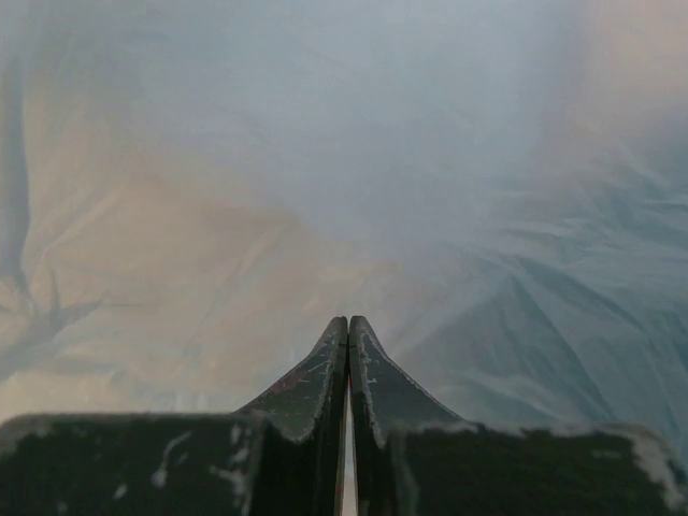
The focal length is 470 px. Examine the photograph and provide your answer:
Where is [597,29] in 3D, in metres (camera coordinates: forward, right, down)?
(0.316, 0.177, -0.159)

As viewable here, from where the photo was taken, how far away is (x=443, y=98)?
0.29 meters

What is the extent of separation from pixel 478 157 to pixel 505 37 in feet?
0.27

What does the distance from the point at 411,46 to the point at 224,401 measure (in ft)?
0.79

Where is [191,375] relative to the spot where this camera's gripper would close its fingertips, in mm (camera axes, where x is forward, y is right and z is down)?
(107, -84, 43)

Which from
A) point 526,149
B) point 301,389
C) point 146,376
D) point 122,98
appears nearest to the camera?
point 301,389

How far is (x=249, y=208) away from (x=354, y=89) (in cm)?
9.7

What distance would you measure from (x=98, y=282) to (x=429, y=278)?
19.4 cm

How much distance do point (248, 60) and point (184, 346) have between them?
0.567 feet

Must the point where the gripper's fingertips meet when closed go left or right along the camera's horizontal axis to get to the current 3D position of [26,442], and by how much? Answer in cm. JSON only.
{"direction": "left", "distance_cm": 2.4}

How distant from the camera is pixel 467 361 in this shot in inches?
11.57

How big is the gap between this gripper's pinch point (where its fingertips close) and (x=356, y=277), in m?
0.14

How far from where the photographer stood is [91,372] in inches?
9.64

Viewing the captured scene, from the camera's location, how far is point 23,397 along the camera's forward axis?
235mm

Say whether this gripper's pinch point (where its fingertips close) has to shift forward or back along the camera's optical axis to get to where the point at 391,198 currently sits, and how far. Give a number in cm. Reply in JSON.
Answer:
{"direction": "forward", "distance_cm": 13.3}

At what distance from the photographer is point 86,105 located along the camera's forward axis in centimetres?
27.4

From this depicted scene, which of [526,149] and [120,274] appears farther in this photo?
[526,149]

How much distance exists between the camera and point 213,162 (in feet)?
0.91

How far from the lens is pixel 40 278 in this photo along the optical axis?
0.25 meters

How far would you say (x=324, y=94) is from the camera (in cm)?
28.5

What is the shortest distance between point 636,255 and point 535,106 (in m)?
0.13

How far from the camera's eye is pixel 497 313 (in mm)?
307

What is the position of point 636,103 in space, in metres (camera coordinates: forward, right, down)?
(0.329, 0.214, -0.113)

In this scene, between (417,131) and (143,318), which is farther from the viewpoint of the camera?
(417,131)

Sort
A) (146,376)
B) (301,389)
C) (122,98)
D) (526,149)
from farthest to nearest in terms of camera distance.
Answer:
(526,149) → (122,98) → (146,376) → (301,389)

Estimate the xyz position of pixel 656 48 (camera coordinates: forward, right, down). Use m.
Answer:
(0.324, 0.225, -0.151)
